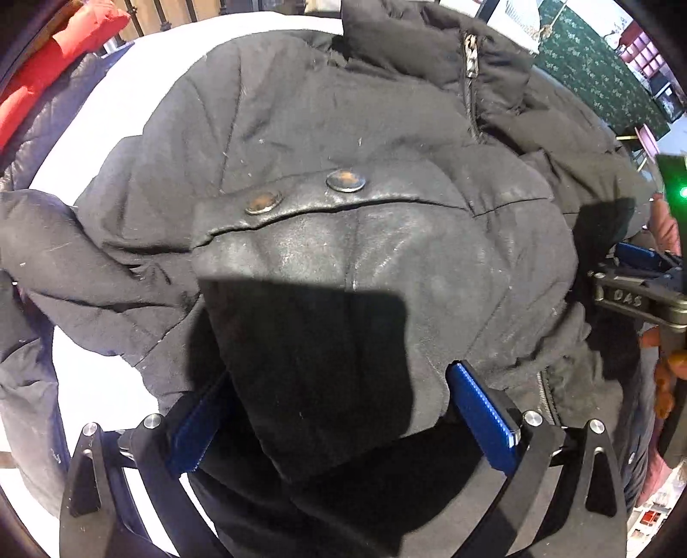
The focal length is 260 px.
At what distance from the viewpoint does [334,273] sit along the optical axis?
3.42 inches

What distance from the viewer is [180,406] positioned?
0.07 meters

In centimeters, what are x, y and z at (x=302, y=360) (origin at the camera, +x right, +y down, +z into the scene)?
(-1.3, 2.4, 8.5)

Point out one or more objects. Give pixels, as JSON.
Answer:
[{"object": "white bed", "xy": [129, 73]}]

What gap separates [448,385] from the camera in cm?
9.8

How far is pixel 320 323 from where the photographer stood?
0.09 m

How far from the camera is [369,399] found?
0.09 meters

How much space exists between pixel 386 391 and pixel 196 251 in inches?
3.38

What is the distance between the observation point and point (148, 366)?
96 mm

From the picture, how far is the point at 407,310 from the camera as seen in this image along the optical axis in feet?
0.30

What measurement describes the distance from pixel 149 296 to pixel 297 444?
0.320 feet

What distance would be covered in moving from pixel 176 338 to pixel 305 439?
0.229 ft

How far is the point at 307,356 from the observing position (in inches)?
3.36

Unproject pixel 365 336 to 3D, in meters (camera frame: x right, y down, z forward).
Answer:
(0.008, 0.017, 0.090)

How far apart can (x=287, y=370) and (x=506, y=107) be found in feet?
0.94
